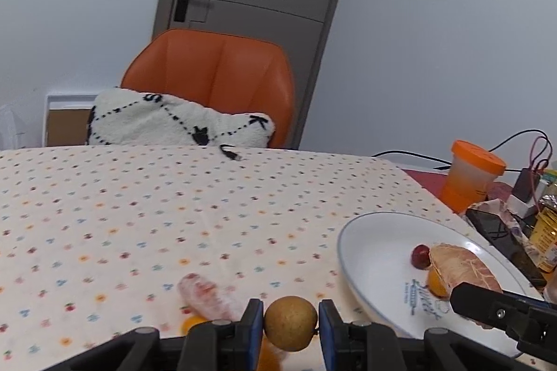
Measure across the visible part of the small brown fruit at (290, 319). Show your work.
Real span ≈ 2.3 cm
Edges: (281, 349), (298, 296)
Span in pixels = √((298 − 281)² + (349 − 296)²) = 56 px
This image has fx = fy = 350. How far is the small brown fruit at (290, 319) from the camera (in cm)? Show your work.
Distance from the camera = focal length × real span ÷ span in pixels = 350 × 2.3 ÷ 56 = 14.4 cm
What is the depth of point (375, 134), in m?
1.404
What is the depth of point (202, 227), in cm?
33.6
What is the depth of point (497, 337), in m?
0.271
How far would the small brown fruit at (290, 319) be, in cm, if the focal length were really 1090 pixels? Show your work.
Distance from the camera = focal length × real span ÷ span in pixels = 1090 × 2.3 ÷ 56 = 44.8 cm
